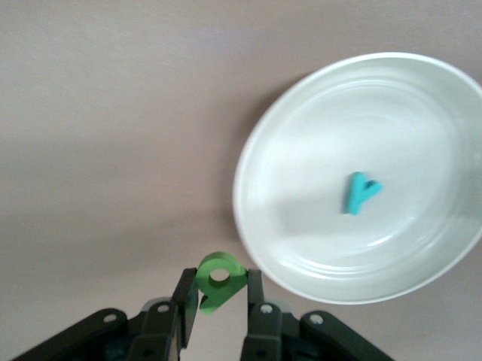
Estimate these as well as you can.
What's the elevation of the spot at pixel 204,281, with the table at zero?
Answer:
Its height is 9.6 cm.
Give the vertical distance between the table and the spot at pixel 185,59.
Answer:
It's 0.0 cm up.
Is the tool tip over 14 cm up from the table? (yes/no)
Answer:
no
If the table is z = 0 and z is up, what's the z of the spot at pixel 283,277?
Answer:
It's 1.8 cm up.
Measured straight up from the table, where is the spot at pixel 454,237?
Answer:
Its height is 1.6 cm.
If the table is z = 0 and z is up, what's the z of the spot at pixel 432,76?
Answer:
Its height is 1.8 cm.
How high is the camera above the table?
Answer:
The camera is at 22.0 cm.
